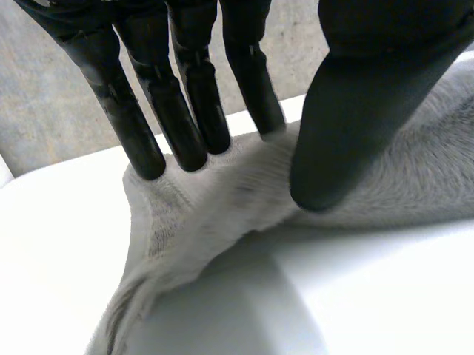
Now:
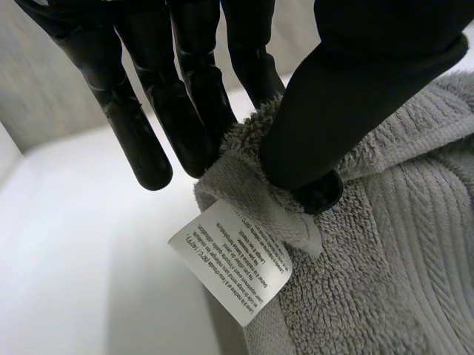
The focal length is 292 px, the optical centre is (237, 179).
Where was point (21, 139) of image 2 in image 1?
[15, 164]
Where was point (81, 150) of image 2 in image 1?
[66, 172]
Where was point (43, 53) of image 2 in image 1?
[38, 87]
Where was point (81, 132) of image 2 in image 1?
[70, 158]
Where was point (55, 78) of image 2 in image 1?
[48, 108]
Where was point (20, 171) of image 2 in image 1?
[6, 191]
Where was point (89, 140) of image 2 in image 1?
[75, 163]
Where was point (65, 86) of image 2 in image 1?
[56, 115]
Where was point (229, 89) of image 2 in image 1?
hidden
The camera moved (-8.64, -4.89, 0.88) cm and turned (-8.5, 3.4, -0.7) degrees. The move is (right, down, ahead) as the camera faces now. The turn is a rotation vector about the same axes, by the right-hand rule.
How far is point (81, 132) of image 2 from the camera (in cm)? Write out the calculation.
Match in image 1: (70, 158)
Lens distortion: small
Without the rotation = (70, 158) rotated by (8.5, -3.4, 0.7) degrees = (42, 110)
Shift in x = 42 − 81 = -39 px
Pixels from centre = 42 − 237 = -195 px
Depth = (focal length × move right − pixels from centre × move ahead) / shift = (292 × (-8.64) − (-195) × 0.88) / (-39) = (-2522.88 − (-171.6)) / (-39) = -2351.28 / (-39) = 60.3 cm
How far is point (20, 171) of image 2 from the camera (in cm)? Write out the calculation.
Match in image 1: (6, 191)
Lens distortion: small
Without the rotation = (6, 191) rotated by (8.5, -3.4, 0.7) degrees = (-25, 144)
Shift in x = -25 − 20 = -45 px
Pixels from centre = -25 − 237 = -262 px
Depth = (focal length × move right − pixels from centre × move ahead) / shift = (292 × (-8.64) − (-262) × 0.88) / (-45) = (-2522.88 − (-230.56)) / (-45) = -2292.32 / (-45) = 50.9 cm
